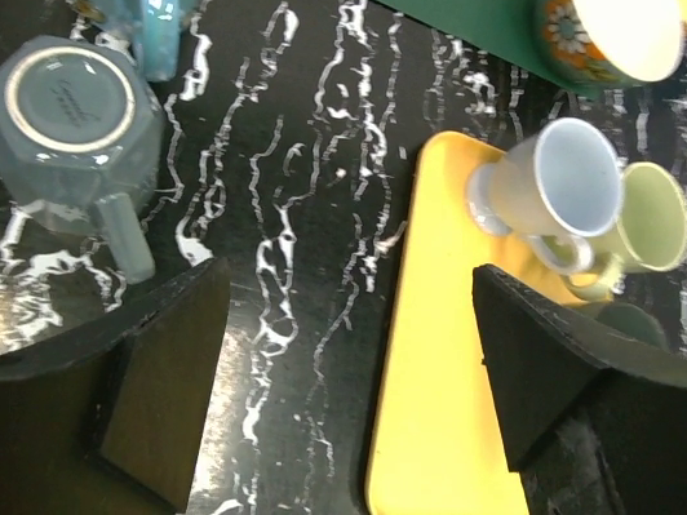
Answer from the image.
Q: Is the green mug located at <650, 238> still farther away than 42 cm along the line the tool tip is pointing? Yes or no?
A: no
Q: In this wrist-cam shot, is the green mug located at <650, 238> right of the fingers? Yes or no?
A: yes
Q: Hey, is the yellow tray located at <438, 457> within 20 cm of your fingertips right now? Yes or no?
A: no
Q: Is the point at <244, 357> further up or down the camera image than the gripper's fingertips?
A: down
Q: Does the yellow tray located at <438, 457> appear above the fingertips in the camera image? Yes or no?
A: no
